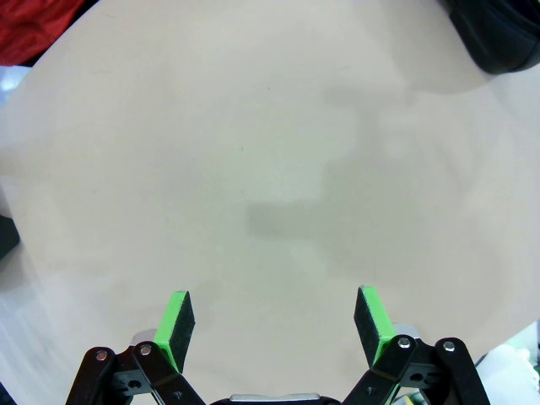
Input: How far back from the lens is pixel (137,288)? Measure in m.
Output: 0.318 meters.
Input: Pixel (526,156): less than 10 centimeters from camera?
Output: No.
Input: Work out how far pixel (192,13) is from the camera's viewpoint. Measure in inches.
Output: 10.1 inches.
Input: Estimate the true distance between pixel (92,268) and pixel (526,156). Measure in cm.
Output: 50.6 centimeters.
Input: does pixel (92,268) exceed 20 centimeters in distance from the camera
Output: Yes.
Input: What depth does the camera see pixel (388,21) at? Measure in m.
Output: 0.233 meters.
